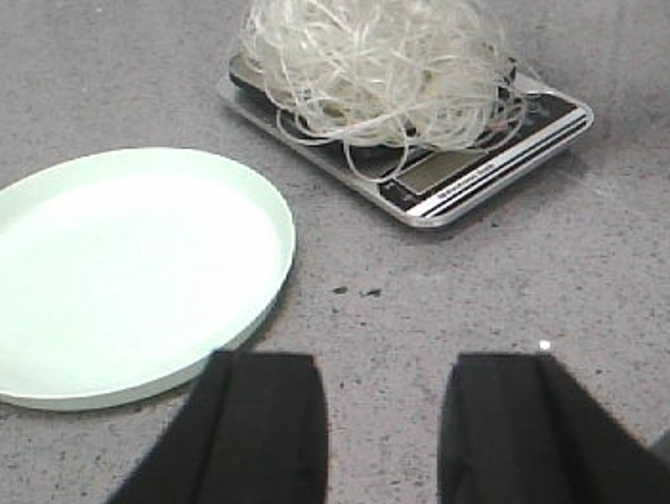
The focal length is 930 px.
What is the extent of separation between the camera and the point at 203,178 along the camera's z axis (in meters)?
0.529

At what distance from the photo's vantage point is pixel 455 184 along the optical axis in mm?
495

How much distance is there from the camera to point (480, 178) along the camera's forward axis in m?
0.498

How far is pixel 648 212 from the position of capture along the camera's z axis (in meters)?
0.496

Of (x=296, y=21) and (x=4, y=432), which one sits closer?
(x=4, y=432)

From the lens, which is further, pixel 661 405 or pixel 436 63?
pixel 436 63

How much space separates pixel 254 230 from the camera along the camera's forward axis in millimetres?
498

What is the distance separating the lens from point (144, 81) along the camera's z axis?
647 mm

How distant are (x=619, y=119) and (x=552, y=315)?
18.1cm

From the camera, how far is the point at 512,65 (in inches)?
21.93

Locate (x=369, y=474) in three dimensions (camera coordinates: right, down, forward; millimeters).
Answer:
(14, 90, 387)

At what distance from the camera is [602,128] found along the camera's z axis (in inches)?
22.02

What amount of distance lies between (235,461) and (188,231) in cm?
42.4

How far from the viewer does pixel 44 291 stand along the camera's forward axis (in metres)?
0.484

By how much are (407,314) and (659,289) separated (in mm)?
124

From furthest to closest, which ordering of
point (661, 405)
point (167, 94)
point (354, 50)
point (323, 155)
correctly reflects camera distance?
1. point (167, 94)
2. point (323, 155)
3. point (354, 50)
4. point (661, 405)

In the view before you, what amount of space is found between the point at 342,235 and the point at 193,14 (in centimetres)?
30.2

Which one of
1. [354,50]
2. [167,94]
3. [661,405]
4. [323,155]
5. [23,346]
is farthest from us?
[167,94]

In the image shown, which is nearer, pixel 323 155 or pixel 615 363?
pixel 615 363

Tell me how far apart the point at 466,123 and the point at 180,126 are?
194mm

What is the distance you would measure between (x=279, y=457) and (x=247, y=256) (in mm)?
394

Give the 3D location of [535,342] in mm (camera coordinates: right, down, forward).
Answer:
(93, 42, 433)

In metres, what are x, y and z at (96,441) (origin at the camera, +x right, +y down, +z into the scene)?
(-0.101, 0.080, 0.412)
